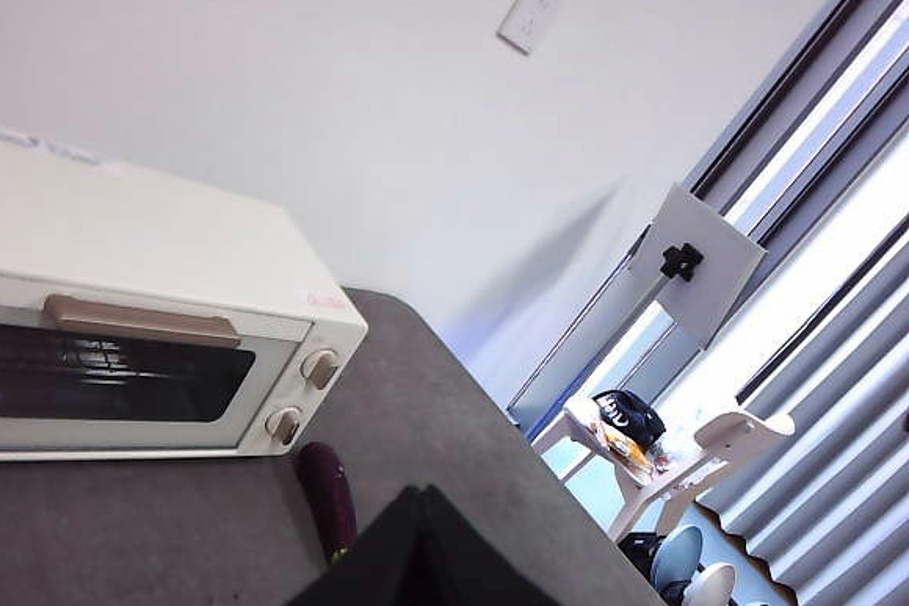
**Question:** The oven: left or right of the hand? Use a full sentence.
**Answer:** With respect to the fingers, the oven is located on the left.

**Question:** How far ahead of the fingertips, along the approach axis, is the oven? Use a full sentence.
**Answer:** The fingertips would draw even with the oven after a forward move of 36.6 cm.

